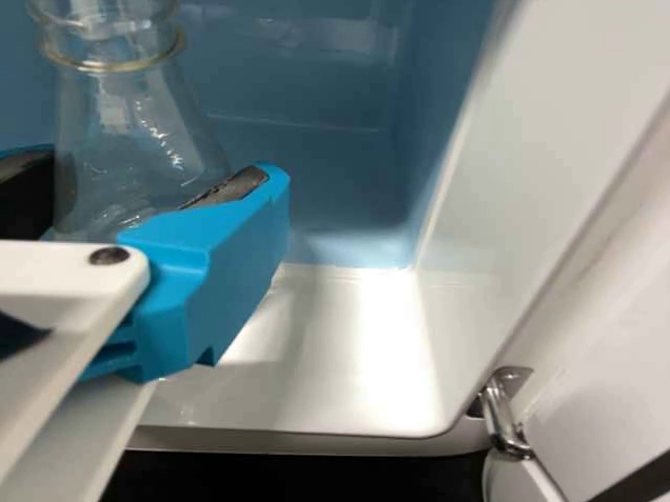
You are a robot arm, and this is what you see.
How far back from the lens is point (x=351, y=187)? In centimetres, please. A rough figure will do. Tell me briefly. Answer: The distance between the lens and point (x=351, y=187) is 27 cm.
Work out how far point (x=168, y=453) is from the camera's viewpoint. In centimetres, please. A rough figure will do. Tell me briefly. Answer: Measured from the camera, point (x=168, y=453) is 18 cm away.
Is point (x=535, y=73) farther from the camera than point (x=192, y=268)? Return a boolean. Answer: true
Does point (x=283, y=415) lie beyond 10 cm of the camera? Return a boolean. Answer: true
